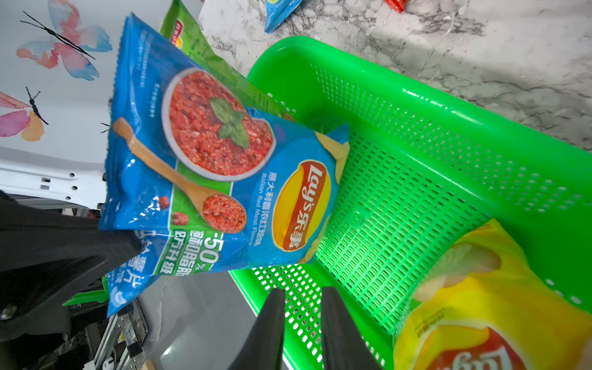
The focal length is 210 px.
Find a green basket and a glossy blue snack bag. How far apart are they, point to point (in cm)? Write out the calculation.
Green basket: pixel (445, 167), depth ~ 21.5 cm
Glossy blue snack bag: pixel (223, 178), depth ~ 13.1 cm
Difference in the image plane ~ 20.1 cm
Depth difference = 21.5 - 13.1 = 8.4 cm
Distance = sqrt(difference in the image plane**2 + depth difference**2) = sqrt(20.1**2 + 8.4**2) = 21.8 cm
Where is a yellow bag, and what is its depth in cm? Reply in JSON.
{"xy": [488, 319], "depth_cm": 12.3}
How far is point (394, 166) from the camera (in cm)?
25.3
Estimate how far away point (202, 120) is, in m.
0.12
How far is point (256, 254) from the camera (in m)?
0.17
